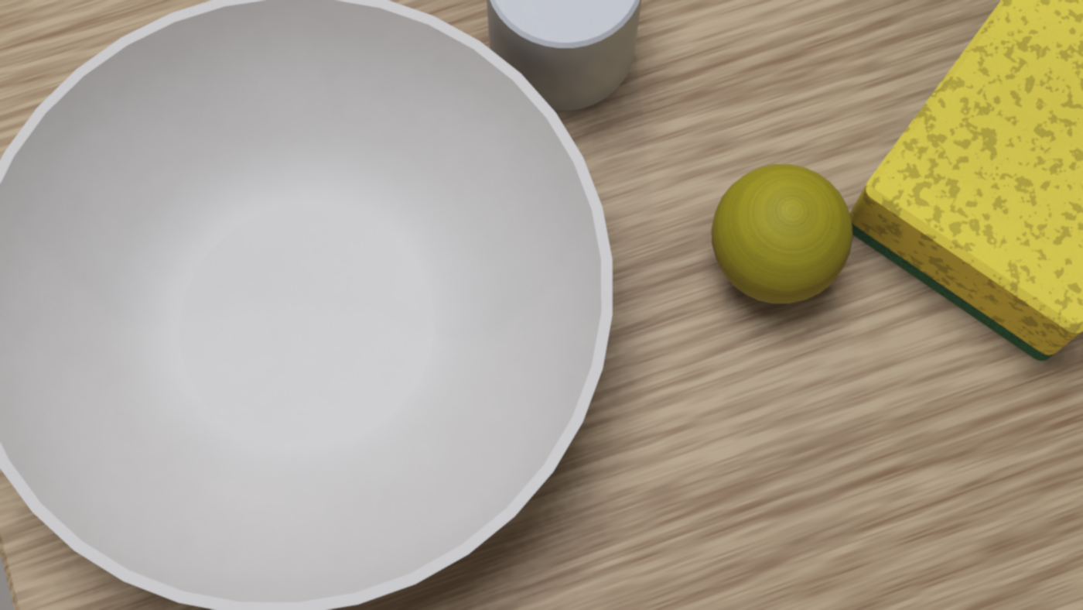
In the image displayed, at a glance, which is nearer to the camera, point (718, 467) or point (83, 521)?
point (83, 521)

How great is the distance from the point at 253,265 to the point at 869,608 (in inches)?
8.04

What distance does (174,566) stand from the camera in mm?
414

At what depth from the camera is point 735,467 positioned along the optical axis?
456 mm

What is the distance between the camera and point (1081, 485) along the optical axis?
0.455 m

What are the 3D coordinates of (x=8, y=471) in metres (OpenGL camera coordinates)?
(-0.139, -0.043, -0.410)

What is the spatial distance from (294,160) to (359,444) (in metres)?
0.089

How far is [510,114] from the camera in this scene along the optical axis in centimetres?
45.0

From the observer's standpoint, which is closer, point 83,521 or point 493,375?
point 83,521

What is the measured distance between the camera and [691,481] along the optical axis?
0.455m

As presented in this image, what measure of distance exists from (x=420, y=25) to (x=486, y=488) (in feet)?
0.433

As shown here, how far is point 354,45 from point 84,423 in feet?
0.433

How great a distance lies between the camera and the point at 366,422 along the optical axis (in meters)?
0.455

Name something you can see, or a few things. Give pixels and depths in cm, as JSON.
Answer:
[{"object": "ball", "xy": [782, 234], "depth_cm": 43.5}]

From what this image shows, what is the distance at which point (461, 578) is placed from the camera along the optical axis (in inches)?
17.59

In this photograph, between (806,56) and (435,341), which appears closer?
(435,341)

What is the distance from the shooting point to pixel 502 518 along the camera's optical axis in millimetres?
407

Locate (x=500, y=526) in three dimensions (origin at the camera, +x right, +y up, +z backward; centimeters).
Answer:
(-1.0, -5.7, -40.7)
